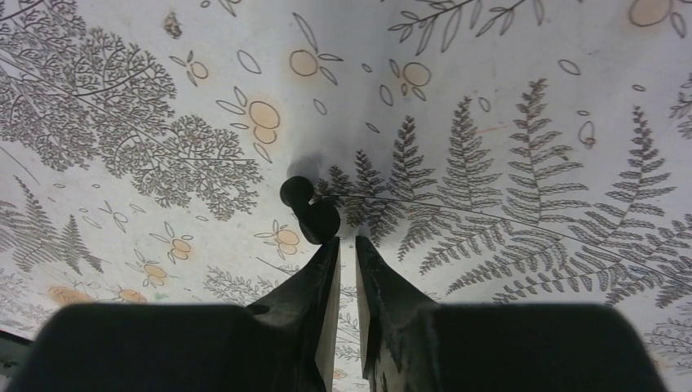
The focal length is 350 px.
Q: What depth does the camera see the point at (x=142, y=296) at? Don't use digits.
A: twenty-two centimetres
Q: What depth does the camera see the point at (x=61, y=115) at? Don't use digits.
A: fourteen centimetres
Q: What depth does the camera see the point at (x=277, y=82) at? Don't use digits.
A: eleven centimetres
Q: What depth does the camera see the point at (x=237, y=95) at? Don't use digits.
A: twelve centimetres
